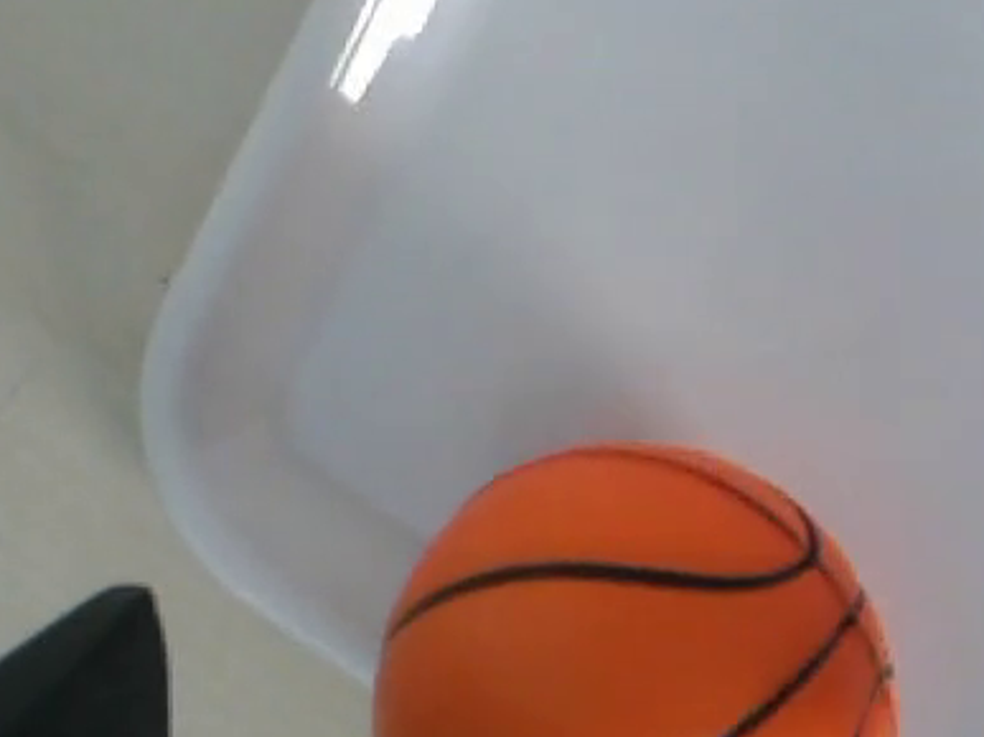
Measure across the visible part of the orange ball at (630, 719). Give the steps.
Actual size ≈ 5.3 cm
Edges: (375, 719), (896, 719)
Apparent size = 896 − 375 = 521 px
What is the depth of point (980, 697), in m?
0.165
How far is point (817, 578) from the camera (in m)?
0.127
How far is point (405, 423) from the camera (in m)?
0.178
